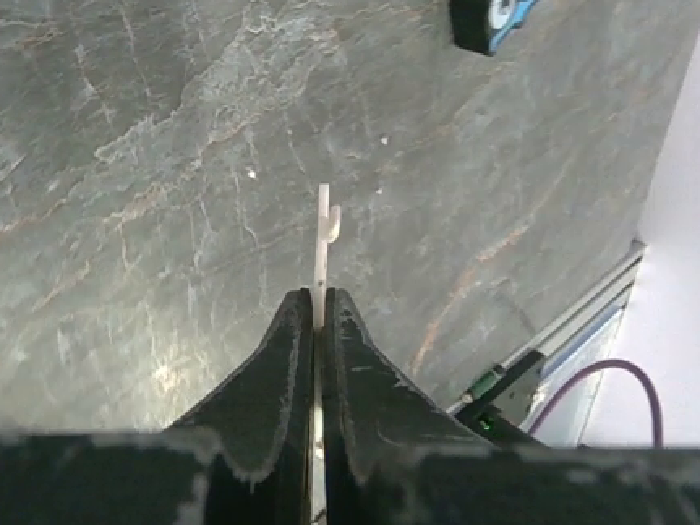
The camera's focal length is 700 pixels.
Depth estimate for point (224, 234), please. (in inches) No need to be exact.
10 in

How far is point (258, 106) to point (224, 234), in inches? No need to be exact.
2 in

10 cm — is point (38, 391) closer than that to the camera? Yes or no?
no

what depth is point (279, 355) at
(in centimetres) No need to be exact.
10 cm

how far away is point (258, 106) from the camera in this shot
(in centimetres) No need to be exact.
23 cm

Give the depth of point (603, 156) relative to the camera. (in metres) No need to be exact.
0.50 m

